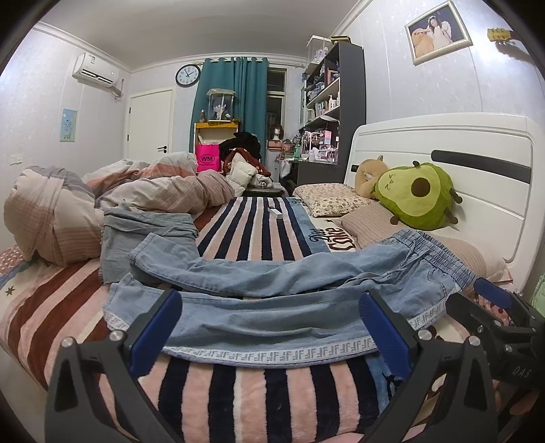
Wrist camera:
- How much distance separates the camera from the surface at column 158, row 290? Measure in centimeters.
- The surface at column 158, row 290 lies at roughly 39.4 cm from the camera.
- I want to know how far the surface at column 367, row 377 is from the camera. Measure in centimeters.
- From the lens, the surface at column 367, row 377 is about 22.9 cm away.
- I want to know how far the surface at column 267, row 96 is from the camera. Measure in centimeters.
- Seen from the camera, the surface at column 267, row 96 lies at a depth of 285.7 cm.
- Taking depth into account, what's the distance between the surface at column 270, row 49 and the surface at column 364, row 355? Measure in centimeters.
- The direct distance between the surface at column 270, row 49 and the surface at column 364, row 355 works out to 362.0 cm.
- Determine whether the surface at column 270, row 49 is positioned farther from the camera than the surface at column 364, row 355.
- yes
- From where this photo was taken, how far away is the surface at column 430, row 311? Measure in centimeters.
- The surface at column 430, row 311 is at a depth of 27.7 cm.
